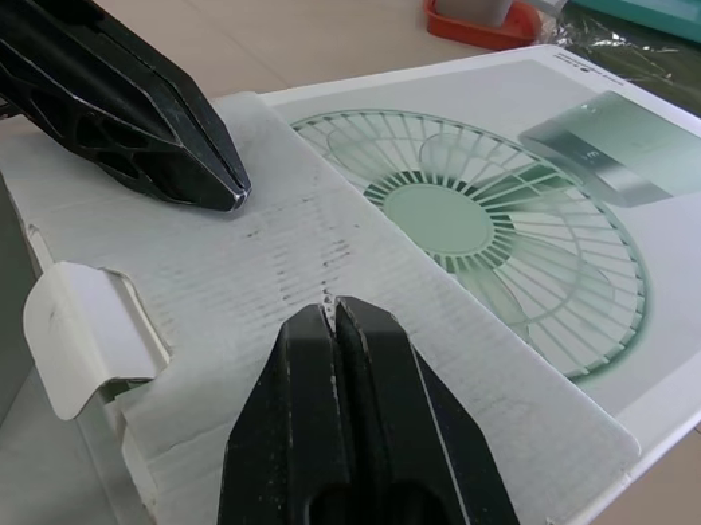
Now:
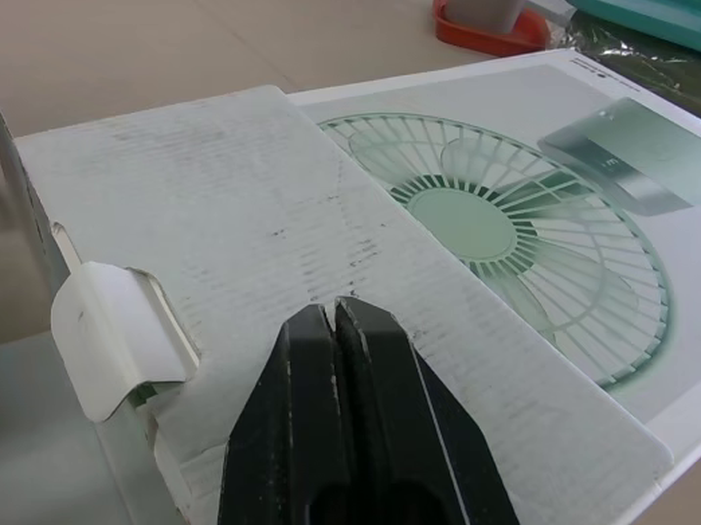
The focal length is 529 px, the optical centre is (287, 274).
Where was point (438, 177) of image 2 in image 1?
[416, 173]
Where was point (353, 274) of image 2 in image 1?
[326, 274]
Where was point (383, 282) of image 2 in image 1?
[356, 279]
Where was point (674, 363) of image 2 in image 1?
[648, 354]
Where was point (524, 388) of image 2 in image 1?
[494, 382]
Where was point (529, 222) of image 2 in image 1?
[507, 215]
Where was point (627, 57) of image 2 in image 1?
[619, 47]
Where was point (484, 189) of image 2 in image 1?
[462, 184]
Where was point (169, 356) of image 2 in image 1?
[140, 353]
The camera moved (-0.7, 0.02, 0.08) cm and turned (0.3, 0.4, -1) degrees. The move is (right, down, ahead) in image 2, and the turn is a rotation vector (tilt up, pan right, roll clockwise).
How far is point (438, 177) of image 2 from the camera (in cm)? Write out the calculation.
Same point in image 1: (416, 173)
Lens distortion: small
With the camera's turn undone = (416, 173) rotated by (-0.3, -0.4, 1) degrees = (414, 178)
Disparity in x = 414 − 438 = -24 px
Pixels from centre = 414 − 287 = 127 px
Depth = (focal length × move right − pixels from centre × move ahead) / disparity = (529 × (-0.7) − 127 × 0.08) / (-24) = (-370.3 − 10.16) / (-24) = -380.46 / (-24) = 15.9 cm
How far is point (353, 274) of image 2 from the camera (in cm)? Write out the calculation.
Same point in image 1: (326, 274)
Lens distortion: small
With the camera's turn undone = (326, 274) rotated by (-0.3, -0.4, 1) degrees = (322, 277)
Disparity in x = 322 − 353 = -31 px
Pixels from centre = 322 − 287 = 35 px
Depth = (focal length × move right − pixels from centre × move ahead) / disparity = (529 × (-0.7) − 35 × 0.08) / (-31) = (-370.3 − 2.8) / (-31) = -373.1 / (-31) = 12.0 cm
